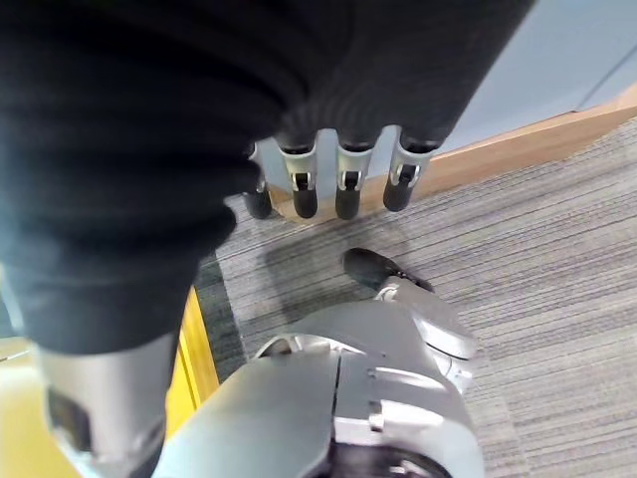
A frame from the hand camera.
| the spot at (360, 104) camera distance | 9 centimeters. |
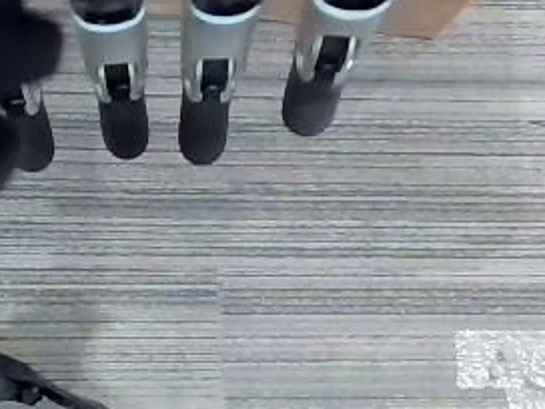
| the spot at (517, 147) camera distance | 72 centimeters. |
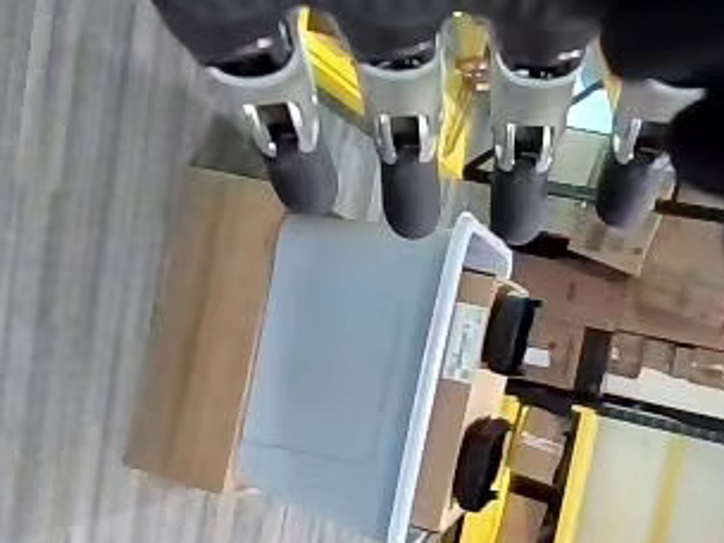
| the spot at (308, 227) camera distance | 126 centimeters. |
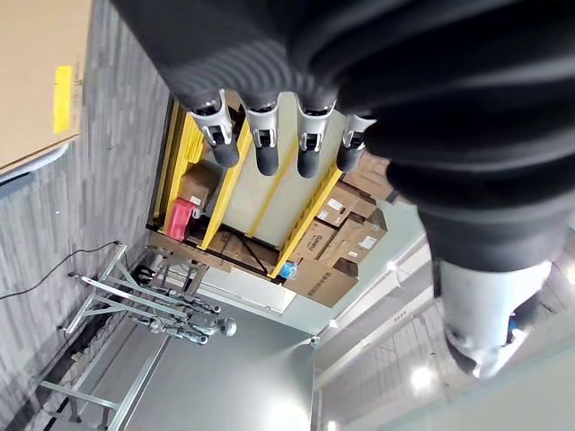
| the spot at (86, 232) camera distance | 169 centimeters. |
